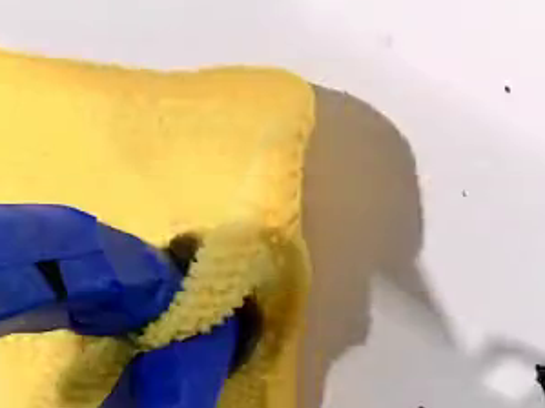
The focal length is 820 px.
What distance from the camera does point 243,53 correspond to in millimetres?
135

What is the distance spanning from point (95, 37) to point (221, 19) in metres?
0.025

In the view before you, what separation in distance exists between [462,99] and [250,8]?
37 mm

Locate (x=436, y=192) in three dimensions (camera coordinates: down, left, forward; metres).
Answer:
(-0.002, -0.025, 0.126)

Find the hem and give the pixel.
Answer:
[223, 274]

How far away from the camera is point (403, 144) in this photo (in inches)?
4.98

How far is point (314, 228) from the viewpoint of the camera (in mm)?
135

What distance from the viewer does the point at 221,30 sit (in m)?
0.136

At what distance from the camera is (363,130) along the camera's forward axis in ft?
0.422

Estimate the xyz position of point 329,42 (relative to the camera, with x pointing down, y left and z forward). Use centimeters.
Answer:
(-2.5, -0.9, 12.9)

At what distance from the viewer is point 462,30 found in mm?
120

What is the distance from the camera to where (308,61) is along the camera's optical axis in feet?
0.428

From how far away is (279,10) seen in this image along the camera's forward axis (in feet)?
0.429
